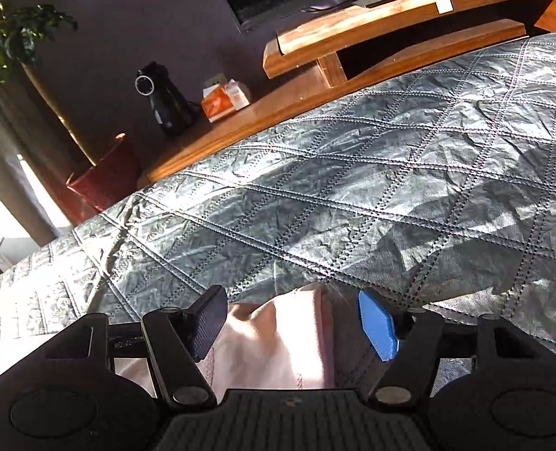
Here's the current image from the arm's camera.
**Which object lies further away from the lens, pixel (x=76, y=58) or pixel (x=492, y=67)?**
Pixel (x=76, y=58), by depth.

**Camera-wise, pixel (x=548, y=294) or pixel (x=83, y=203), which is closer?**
Pixel (x=548, y=294) is closest.

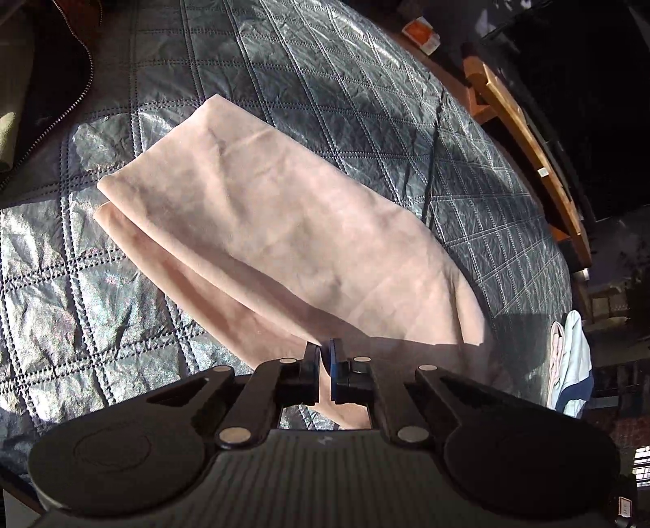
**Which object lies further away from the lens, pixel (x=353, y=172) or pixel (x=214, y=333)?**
Pixel (x=353, y=172), by depth.

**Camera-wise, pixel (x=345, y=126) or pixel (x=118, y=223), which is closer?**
Pixel (x=118, y=223) is closest.

